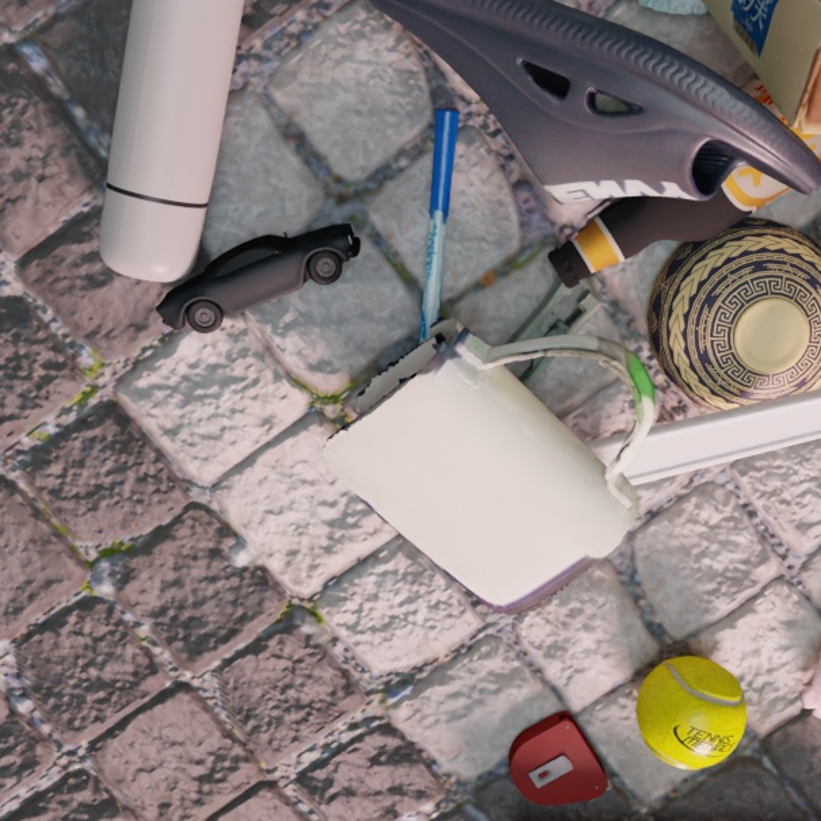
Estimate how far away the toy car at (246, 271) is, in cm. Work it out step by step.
Edge pixels: (159, 315), (357, 235)
Actual span across the view ~ 11.4 cm
Apparent span = sqrt((357 - 159)**2 + (315 - 235)**2) = 214 px
Focal length ~ 1240 px
Depth = focal length * actual span / apparent span = 1240 * 11.4 / 214 = 66.1 cm
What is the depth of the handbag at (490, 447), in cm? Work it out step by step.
Edge pixels: (404, 357), (624, 539)
Actual span across the view ~ 15.2 cm
Apparent span = sqrt((624 - 404)**2 + (539 - 357)**2) = 286 px
Depth = focal length * actual span / apparent span = 1240 * 15.2 / 286 = 65.9 cm
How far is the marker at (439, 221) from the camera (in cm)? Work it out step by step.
Edge pixels: (446, 109), (429, 335)
Actual span across the view ~ 12.4 cm
Apparent span = sqrt((446 - 429)**2 + (335 - 109)**2) = 227 px
Depth = focal length * actual span / apparent span = 1240 * 12.4 / 227 = 67.7 cm
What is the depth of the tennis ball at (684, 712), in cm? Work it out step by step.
Edge pixels: (691, 655), (691, 770)
Actual span across the view ~ 6.9 cm
Apparent span = 770 - 655 = 115 px
Depth = focal length * actual span / apparent span = 1240 * 6.9 / 115 = 74.4 cm
